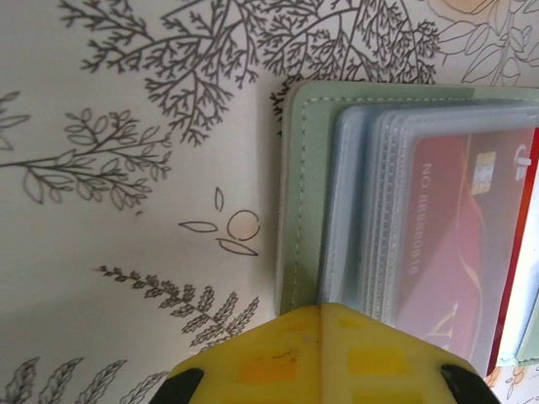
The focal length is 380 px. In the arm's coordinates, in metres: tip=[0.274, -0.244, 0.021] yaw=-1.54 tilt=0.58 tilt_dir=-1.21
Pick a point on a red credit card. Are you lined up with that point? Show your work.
Red credit card: pixel (469, 177)
Going straight down, the gripper lands at: (309, 311)
Gap right in the picture: about 0.036 m
Gap up in the picture: about 0.034 m
Picture right, in the arm's axes = (cos(yaw), sin(yaw)) = (cos(-1.54), sin(-1.54)) = (0.031, -1.000)
Picture up, in the arm's axes = (-sin(yaw), cos(yaw)) = (1.000, 0.031)
Move = gap right * picture right + gap up * picture up = 0.036 * (0.031, -1.000) + 0.034 * (1.000, 0.031) = (0.035, -0.035) m
Target = tip + move = (0.274, -0.244) + (0.035, -0.035) = (0.309, -0.279) m
Length of the move = sqrt(0.035^2 + (-0.035)^2) = 0.049 m
Lined up (within 0.02 m)? 0.049 >= 0.02, so no
